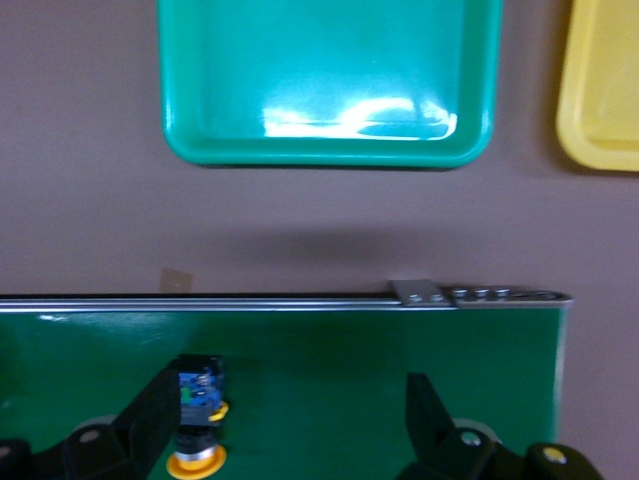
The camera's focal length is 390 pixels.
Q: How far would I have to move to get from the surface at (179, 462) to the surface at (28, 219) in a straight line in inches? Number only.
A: 9.9
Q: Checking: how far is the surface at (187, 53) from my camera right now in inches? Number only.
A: 12.0
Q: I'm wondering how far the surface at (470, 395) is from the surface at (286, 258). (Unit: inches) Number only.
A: 6.9
